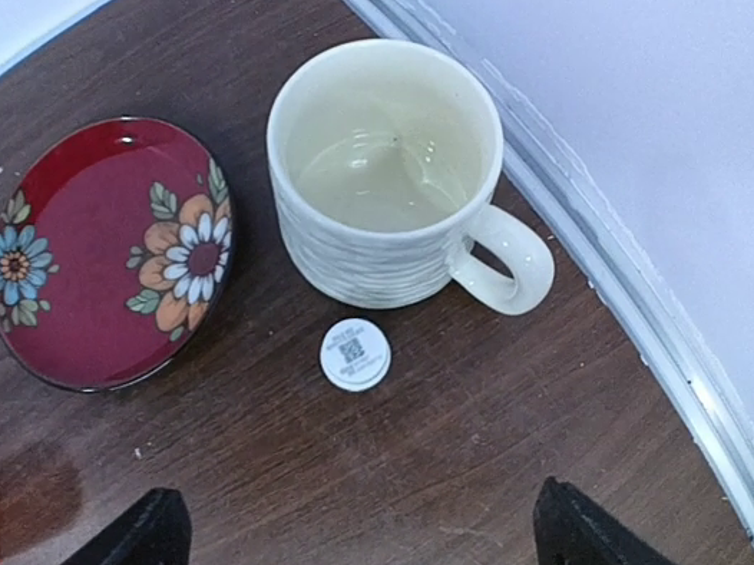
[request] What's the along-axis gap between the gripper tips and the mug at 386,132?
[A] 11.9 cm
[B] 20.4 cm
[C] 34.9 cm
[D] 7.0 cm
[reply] [B]
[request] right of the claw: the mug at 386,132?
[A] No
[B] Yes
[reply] [B]
